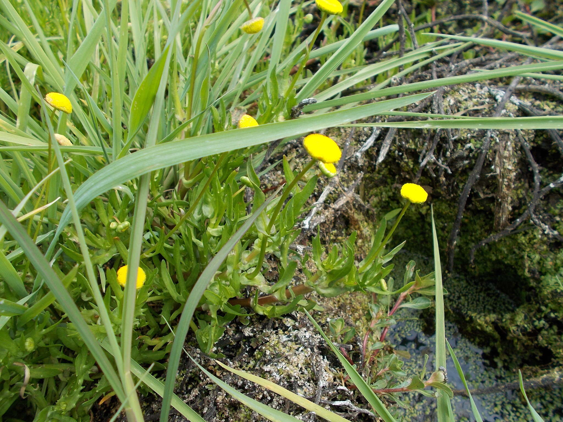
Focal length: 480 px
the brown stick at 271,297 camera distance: 16.6cm
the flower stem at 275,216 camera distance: 13.9cm
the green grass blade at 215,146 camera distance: 12.9cm
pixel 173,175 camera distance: 19.5cm
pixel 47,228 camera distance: 16.5cm
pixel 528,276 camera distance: 22.3cm
